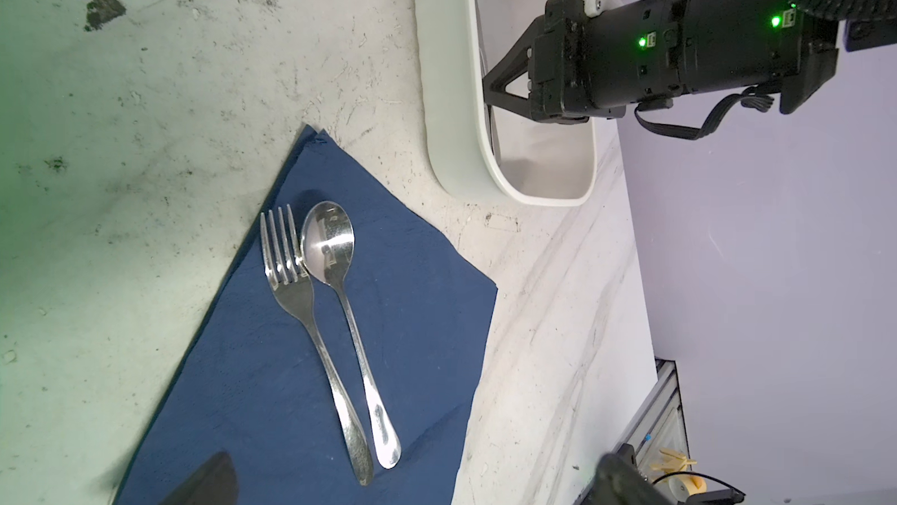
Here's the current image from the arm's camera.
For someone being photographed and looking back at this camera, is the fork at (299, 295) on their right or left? Right.
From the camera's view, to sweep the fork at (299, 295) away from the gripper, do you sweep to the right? No.
